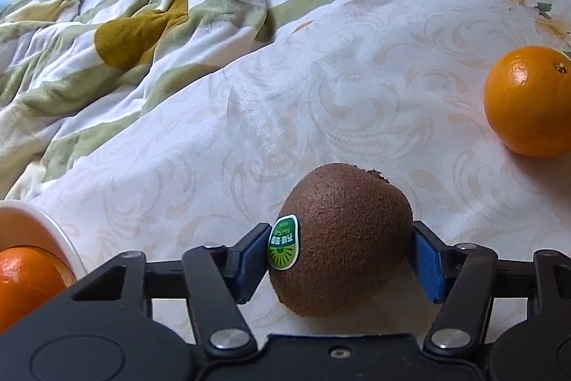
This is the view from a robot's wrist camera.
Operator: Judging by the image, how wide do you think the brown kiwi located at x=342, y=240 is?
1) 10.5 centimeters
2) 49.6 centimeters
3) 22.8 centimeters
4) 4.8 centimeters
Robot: 4)
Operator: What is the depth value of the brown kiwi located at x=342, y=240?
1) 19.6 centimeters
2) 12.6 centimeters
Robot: 2)
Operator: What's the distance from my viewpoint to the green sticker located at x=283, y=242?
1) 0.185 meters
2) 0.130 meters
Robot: 2)
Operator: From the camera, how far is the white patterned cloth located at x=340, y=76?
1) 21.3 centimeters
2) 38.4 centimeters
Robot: 1)
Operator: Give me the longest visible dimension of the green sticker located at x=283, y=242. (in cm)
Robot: 2.0 centimeters.
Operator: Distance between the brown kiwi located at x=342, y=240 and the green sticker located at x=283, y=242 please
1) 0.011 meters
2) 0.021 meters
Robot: 2)
